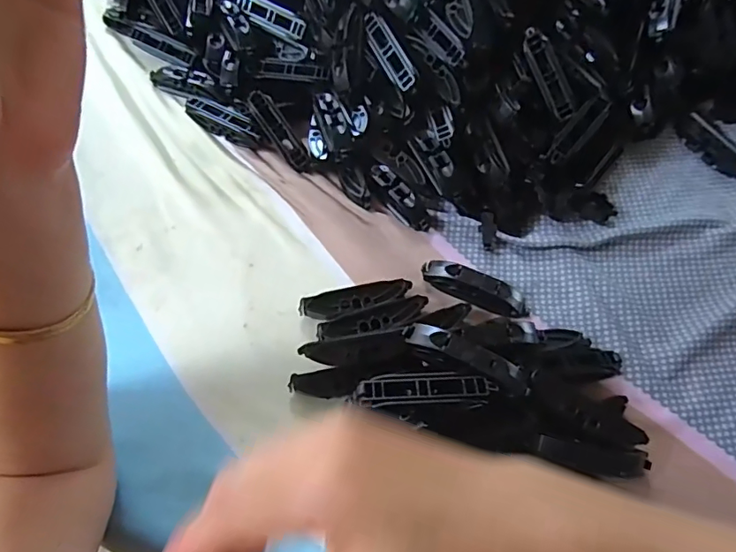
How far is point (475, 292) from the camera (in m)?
0.378
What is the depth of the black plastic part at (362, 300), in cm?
37.7
